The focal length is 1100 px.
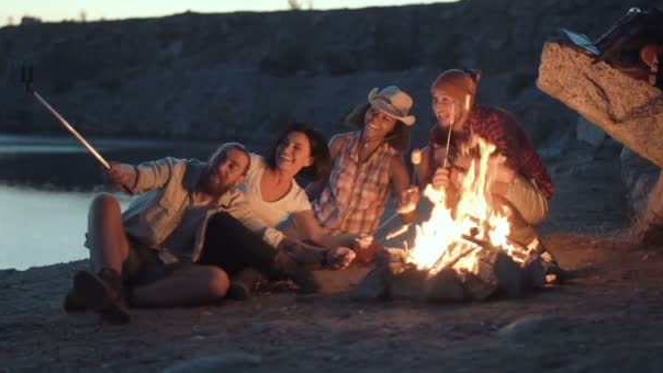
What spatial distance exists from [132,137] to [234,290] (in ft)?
101

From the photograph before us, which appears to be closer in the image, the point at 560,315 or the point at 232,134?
the point at 560,315

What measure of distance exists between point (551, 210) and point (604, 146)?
239 inches

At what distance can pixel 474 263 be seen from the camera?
20.0 ft

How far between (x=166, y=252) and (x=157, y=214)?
23cm

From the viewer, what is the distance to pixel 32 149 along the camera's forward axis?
95.5 ft

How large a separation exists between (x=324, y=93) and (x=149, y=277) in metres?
33.2

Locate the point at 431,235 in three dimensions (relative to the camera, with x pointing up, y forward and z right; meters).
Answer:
(-0.29, 6.51, 0.59)

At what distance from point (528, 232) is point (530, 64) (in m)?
32.6

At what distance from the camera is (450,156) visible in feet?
23.6

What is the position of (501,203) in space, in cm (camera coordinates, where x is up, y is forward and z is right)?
(-11, 708, 109)

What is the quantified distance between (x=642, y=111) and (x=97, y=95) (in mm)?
41524

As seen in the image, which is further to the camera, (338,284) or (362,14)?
(362,14)

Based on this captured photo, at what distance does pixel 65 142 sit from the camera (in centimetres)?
3344

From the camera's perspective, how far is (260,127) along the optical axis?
3791cm

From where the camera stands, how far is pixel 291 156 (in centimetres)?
697

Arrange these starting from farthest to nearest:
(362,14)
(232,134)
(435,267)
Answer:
(362,14) → (232,134) → (435,267)

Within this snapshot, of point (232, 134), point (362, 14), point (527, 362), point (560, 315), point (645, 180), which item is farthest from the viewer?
point (362, 14)

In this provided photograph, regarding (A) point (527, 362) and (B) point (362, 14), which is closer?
(A) point (527, 362)

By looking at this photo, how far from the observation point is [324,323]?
18.3 ft

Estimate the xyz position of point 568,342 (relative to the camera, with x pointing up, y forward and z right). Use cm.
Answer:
(-64, 454, 97)

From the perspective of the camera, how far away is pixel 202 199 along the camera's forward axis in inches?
253

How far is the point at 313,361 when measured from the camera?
4.69 meters
